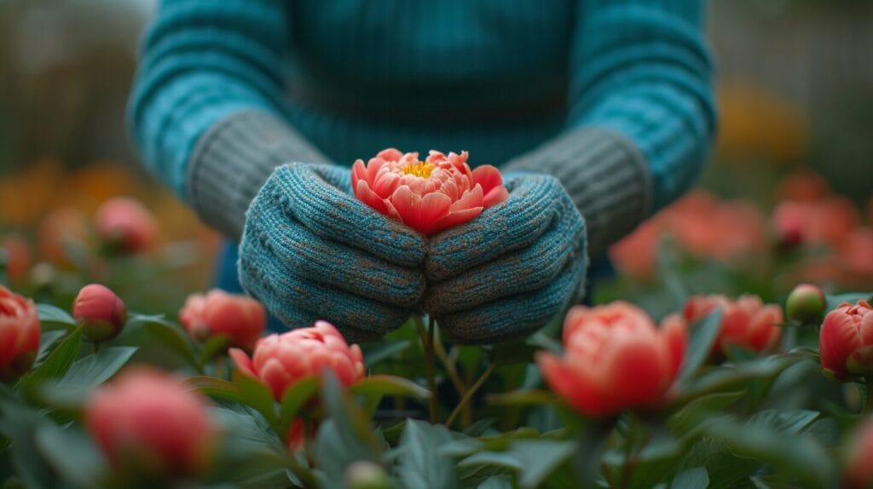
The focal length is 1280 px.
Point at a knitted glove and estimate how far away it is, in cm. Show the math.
Pixel: (328, 254)
Endpoints: (251, 203), (410, 309)
Apparent span = sqrt((410 - 251)^2 + (309 - 203)^2) = 191 px
Actual span ≈ 9.5 cm
Depth = focal length * actual span / apparent span = 1280 * 9.5 / 191 = 63.7 cm
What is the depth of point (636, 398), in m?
0.501
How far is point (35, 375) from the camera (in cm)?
58.3
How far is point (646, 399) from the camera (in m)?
0.504
